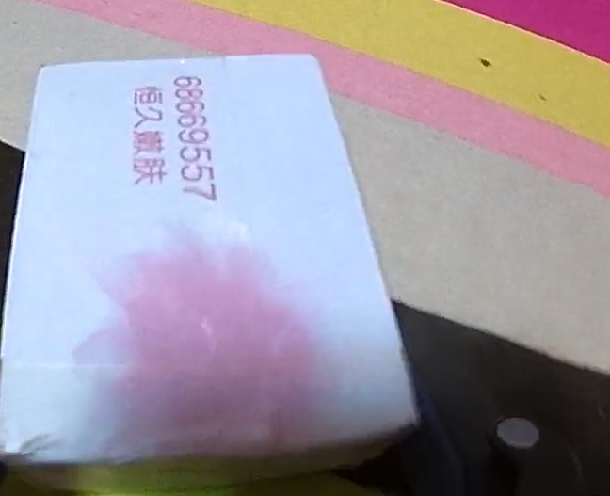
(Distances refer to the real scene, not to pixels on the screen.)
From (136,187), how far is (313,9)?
0.116 m

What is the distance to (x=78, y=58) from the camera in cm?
16.2

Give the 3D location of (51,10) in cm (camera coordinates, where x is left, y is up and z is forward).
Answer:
(8.5, 8.0, 17.2)

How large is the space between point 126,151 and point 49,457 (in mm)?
59

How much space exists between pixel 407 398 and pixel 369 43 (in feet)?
0.421

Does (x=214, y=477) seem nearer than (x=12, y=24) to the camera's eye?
Yes

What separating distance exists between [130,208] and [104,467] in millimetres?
46

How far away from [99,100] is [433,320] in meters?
0.090

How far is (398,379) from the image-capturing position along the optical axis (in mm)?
94

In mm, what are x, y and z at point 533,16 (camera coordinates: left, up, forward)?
(-92, 85, 200)

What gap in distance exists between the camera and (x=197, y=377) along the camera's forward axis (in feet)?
0.287

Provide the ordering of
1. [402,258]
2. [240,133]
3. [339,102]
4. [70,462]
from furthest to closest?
[339,102]
[402,258]
[240,133]
[70,462]

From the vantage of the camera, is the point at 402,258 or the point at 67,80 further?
the point at 402,258

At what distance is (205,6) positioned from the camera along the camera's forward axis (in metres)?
0.182

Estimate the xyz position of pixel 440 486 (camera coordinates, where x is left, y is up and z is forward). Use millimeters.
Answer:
(-22, -37, 83)

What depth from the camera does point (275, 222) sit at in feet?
0.341

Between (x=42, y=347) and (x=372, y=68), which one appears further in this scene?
(x=372, y=68)

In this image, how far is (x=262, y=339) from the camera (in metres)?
0.093

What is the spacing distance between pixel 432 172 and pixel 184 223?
82mm

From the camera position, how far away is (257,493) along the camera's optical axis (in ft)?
0.356

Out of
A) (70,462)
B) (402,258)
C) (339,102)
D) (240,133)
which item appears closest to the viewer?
(70,462)

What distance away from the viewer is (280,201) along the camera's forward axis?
0.106 metres

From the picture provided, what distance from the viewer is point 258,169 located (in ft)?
0.357
